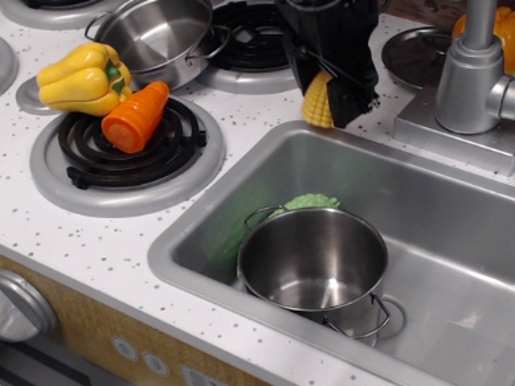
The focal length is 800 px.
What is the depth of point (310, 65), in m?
0.571
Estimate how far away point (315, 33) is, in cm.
50.2
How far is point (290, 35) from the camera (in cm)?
54.7
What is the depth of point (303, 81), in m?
0.580
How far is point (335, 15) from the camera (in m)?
0.492
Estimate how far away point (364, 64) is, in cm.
51.3
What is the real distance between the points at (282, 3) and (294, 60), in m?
0.039
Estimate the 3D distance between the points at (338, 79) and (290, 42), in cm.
4.5
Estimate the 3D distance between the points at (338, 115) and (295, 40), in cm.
5.8
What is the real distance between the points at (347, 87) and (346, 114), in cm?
2.6
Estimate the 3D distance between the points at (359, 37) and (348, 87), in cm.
3.3
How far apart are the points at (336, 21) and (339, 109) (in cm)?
6.4
